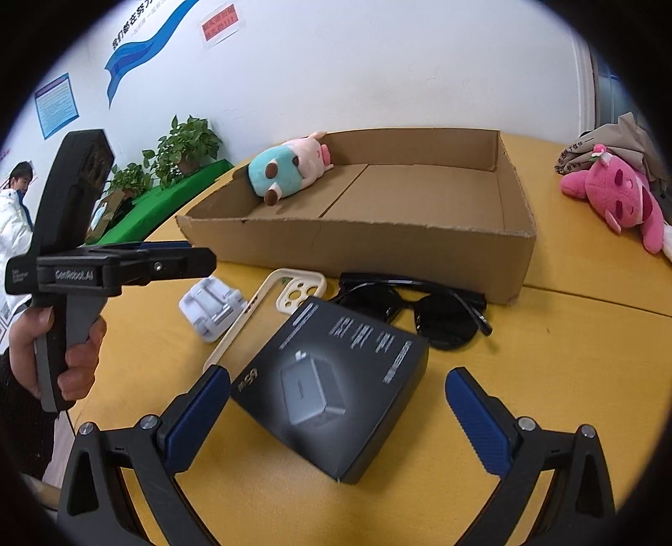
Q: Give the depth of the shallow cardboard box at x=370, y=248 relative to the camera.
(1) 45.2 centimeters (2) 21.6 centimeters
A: 2
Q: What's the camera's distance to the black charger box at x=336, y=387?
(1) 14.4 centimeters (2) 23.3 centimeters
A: 1
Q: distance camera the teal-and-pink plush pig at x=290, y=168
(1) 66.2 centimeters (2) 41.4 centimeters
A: 2
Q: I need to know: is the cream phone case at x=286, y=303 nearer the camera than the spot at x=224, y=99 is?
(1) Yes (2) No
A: 1
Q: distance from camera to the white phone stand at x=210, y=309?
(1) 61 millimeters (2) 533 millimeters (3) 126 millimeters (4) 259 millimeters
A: 4
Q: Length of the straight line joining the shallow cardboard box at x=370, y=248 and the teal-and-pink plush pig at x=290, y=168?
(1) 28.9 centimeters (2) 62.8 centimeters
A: 1
